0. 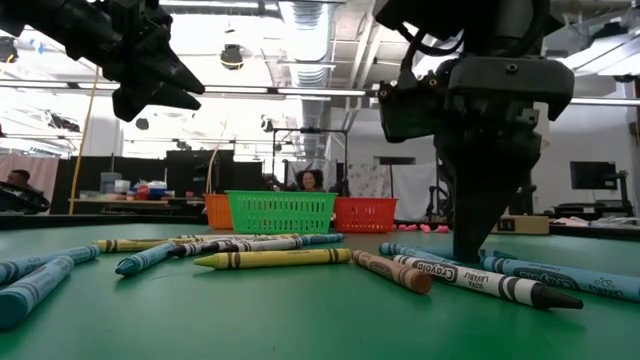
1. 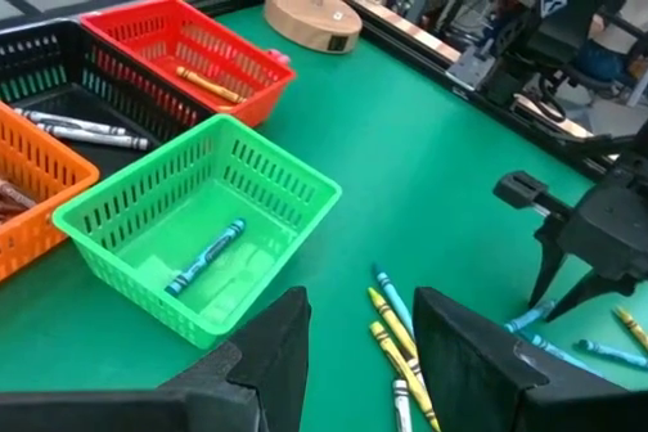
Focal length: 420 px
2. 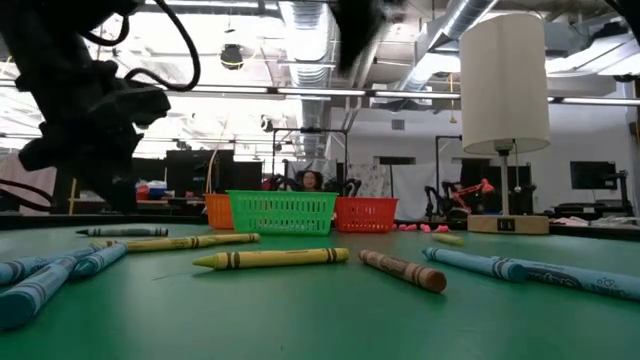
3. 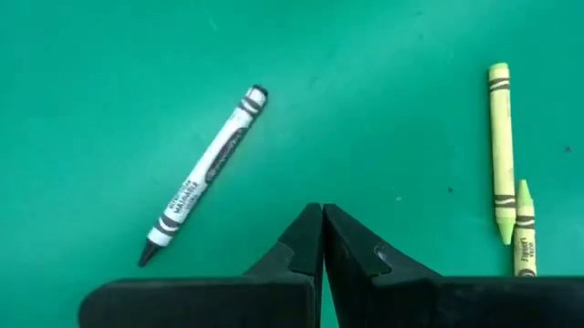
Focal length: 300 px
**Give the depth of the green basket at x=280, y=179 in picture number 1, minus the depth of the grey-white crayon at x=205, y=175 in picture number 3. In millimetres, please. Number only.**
195

